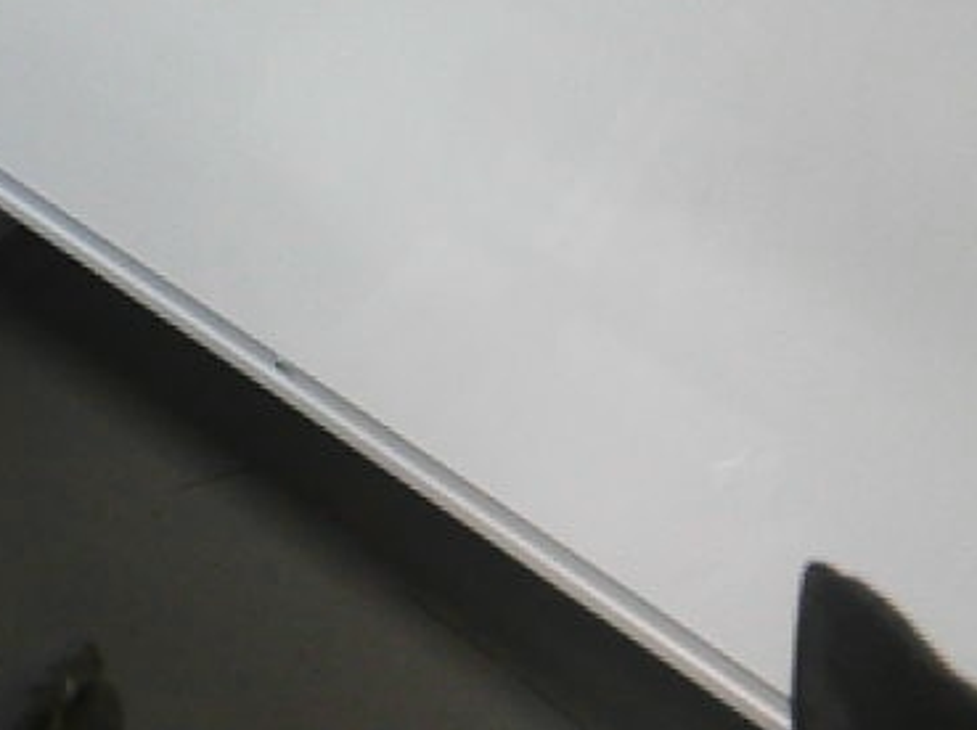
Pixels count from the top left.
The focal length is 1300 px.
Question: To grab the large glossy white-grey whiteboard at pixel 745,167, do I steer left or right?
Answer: For the large glossy white-grey whiteboard at pixel 745,167, it's right.

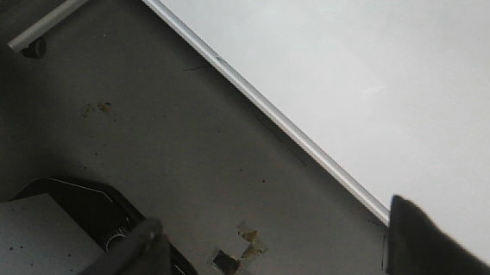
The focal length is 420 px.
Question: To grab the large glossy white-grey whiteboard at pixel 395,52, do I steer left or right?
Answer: For the large glossy white-grey whiteboard at pixel 395,52, it's right.

